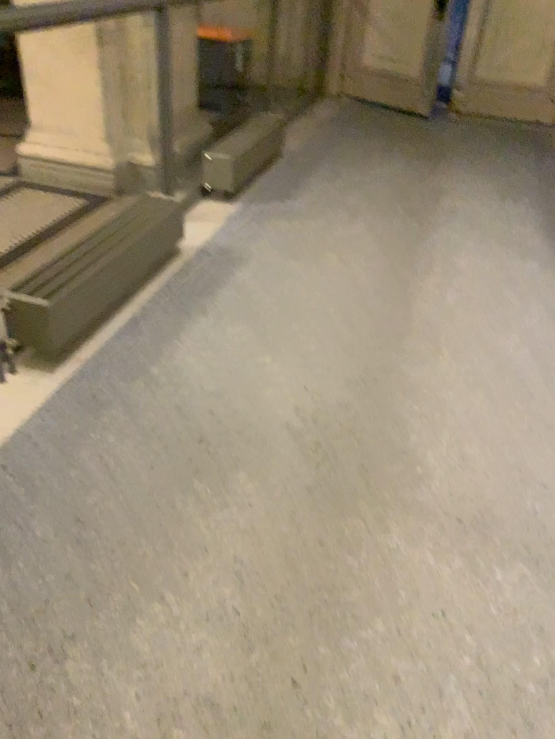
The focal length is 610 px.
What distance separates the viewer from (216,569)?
172cm

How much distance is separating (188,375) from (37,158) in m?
2.45

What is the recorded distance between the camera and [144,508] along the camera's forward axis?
74.3 inches

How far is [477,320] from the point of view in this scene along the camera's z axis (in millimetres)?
3092

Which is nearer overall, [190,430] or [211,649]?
[211,649]

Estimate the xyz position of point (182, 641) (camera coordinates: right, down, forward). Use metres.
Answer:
(-0.24, 0.70, 1.53)

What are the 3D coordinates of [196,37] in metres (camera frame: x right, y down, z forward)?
(-0.53, -2.17, 4.10)

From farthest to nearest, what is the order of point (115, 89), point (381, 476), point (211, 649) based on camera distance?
1. point (115, 89)
2. point (381, 476)
3. point (211, 649)

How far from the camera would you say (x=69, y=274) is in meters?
3.01

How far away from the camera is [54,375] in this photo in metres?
2.35

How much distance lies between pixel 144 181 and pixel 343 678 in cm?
341

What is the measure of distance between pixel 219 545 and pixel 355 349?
125 centimetres

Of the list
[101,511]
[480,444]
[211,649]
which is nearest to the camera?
[211,649]

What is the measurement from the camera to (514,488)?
208cm

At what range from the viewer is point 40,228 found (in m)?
3.71

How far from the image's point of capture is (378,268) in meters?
3.52

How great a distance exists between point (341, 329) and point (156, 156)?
6.44ft

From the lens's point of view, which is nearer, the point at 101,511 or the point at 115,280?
the point at 101,511

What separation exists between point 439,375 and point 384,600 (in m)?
1.20

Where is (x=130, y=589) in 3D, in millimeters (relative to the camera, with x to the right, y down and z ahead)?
(-392, 611, 1642)

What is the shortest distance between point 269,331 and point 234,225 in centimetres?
129

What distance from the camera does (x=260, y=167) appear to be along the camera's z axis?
4.47m

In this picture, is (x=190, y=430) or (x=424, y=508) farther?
(x=190, y=430)
